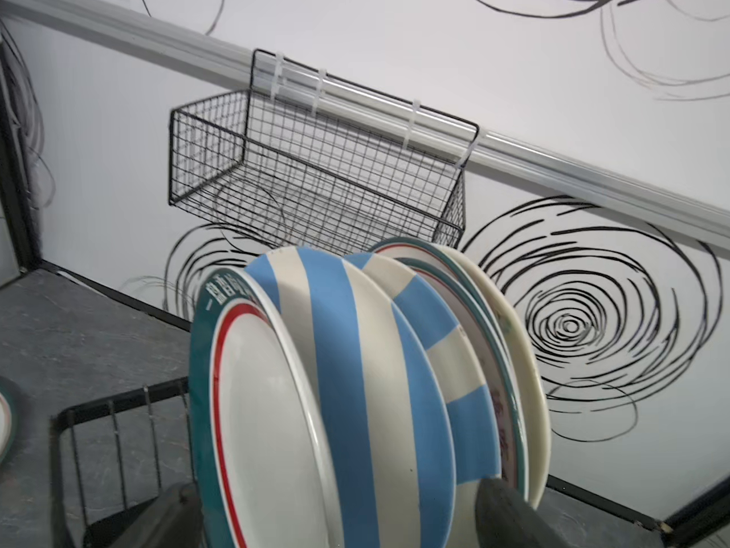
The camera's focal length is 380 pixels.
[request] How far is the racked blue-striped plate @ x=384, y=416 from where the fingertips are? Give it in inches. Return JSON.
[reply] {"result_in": 3.2}
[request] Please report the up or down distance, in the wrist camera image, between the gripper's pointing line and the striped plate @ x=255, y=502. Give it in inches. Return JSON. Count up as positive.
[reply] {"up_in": -4.8}
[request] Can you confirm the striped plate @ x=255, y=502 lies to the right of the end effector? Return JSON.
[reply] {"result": false}
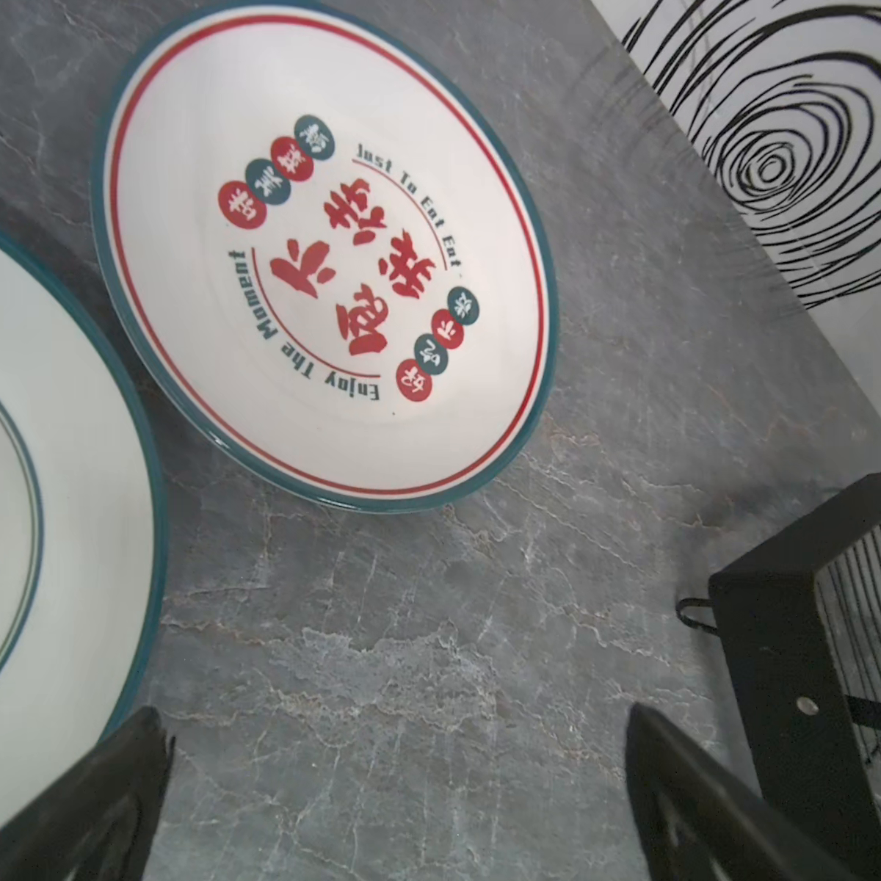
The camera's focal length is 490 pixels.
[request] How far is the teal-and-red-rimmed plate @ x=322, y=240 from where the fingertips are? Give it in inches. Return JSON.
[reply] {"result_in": 7.0}
